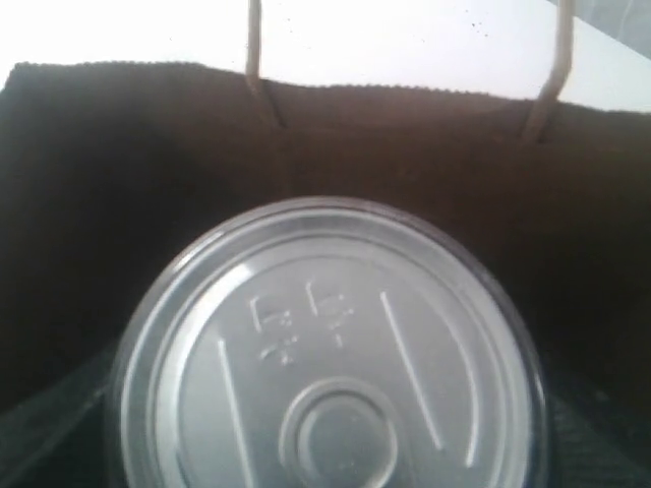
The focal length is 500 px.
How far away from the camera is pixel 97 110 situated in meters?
0.14

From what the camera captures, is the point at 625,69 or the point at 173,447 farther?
the point at 625,69

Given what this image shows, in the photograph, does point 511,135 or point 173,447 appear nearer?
point 173,447

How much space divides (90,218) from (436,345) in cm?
12.7

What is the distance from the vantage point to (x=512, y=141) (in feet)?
0.44

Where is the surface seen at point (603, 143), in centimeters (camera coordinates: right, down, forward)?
(7.1, -2.0, 12.9)

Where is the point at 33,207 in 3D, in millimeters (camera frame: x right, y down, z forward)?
(-82, -4, 143)

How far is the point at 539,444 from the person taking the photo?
0.266 ft

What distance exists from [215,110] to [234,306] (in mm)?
71

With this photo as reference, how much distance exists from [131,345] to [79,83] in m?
0.09

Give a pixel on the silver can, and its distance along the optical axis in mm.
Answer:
(330, 357), 85 mm

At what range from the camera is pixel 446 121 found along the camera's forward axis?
130 mm

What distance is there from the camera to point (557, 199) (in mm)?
148

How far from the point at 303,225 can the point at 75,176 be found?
3.88 inches

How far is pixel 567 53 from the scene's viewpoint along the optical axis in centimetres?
47.8

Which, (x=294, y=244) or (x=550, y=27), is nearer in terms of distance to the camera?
(x=294, y=244)

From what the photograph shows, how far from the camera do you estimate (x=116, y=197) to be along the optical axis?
17.0 cm

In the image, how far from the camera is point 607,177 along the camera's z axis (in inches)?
5.42
